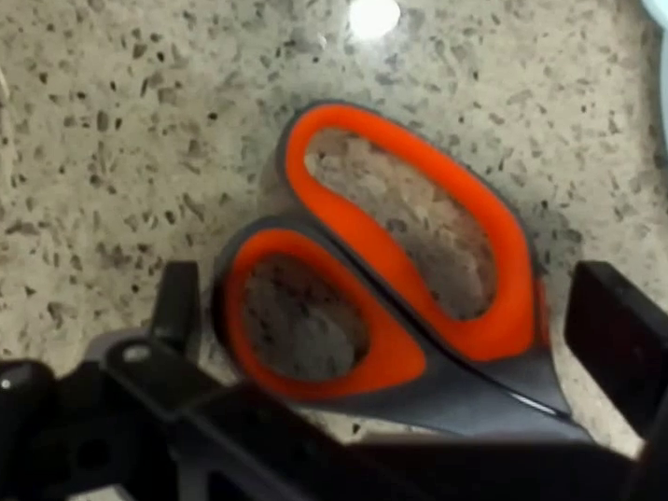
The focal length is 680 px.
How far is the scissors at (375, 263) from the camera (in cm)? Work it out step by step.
Physical size ≈ 7.9 cm
Endpoints: (232, 236), (544, 295)
Size in the image = √((544 − 232)² + (295 − 236)²) = 318 px
Distance from the camera = focal length × physical size ÷ size in the image = 680 × 7.9 ÷ 318 = 16.9 cm
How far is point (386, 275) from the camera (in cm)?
16.5
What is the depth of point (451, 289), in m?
0.173
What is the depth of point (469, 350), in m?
0.164
